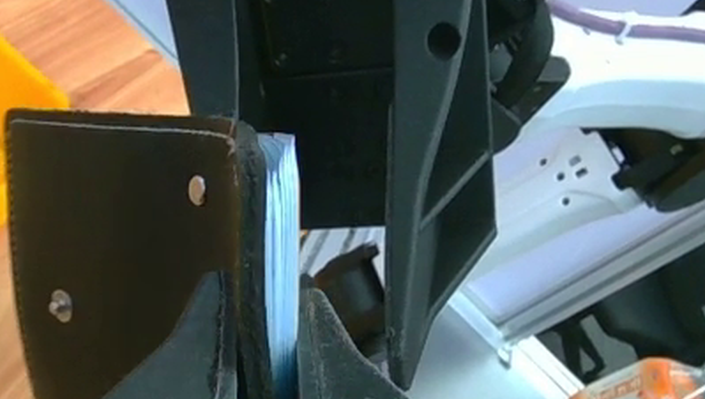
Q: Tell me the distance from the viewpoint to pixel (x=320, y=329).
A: ~0.11 m
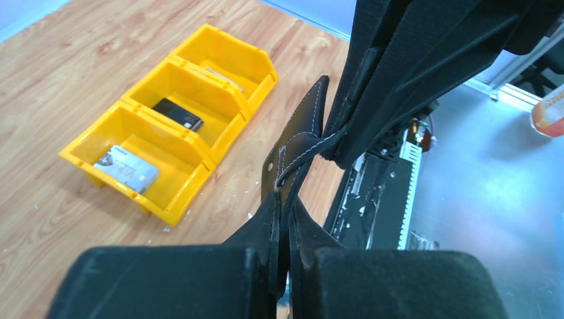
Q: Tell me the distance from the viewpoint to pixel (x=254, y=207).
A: ~0.49 m
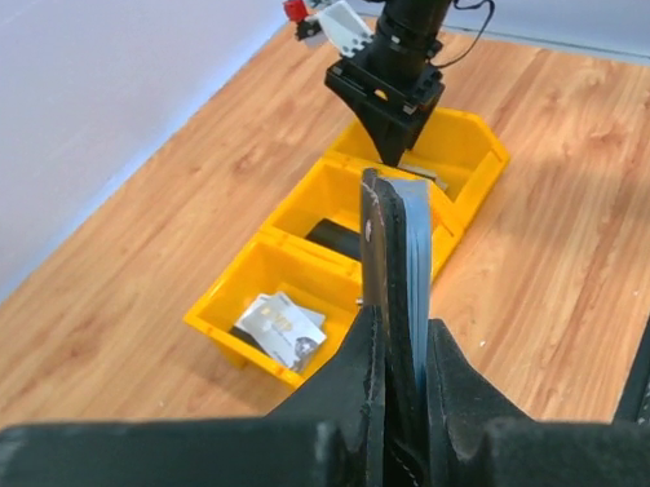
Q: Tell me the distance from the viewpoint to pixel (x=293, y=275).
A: ~0.60 m
